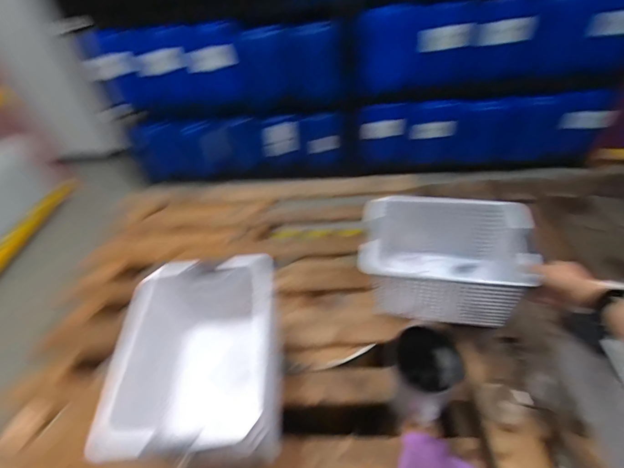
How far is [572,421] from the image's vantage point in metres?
0.728

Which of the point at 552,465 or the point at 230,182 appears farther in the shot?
the point at 230,182

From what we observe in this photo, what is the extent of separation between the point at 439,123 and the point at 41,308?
6.628 ft

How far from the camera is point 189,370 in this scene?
0.749 m

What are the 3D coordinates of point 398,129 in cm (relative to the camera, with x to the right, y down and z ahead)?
(52.7, -63.5, 216.2)

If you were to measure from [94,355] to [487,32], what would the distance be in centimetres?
217.3

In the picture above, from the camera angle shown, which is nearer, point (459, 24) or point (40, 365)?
point (40, 365)

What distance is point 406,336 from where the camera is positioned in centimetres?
70.6

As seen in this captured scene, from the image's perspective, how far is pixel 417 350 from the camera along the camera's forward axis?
0.704 metres

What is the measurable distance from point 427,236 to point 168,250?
0.856 m

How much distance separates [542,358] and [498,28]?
1.658 metres

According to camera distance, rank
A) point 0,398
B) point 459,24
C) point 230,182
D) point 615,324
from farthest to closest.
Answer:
point 230,182 > point 459,24 > point 0,398 > point 615,324

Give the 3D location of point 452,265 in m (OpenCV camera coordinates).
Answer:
(0.411, 0.093, 1.044)

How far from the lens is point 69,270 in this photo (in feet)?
3.843

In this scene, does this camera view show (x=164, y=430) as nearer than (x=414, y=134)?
Yes

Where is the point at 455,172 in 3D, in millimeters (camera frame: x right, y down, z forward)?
(1026, -439, 2549)

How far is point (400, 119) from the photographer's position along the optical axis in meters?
2.071

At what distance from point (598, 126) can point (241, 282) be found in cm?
237.9

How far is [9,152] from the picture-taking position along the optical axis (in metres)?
2.173

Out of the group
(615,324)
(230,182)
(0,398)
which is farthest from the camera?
(230,182)

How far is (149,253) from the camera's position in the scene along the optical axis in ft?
4.006

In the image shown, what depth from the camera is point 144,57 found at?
2081 millimetres

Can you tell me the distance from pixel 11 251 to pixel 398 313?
97.63 inches
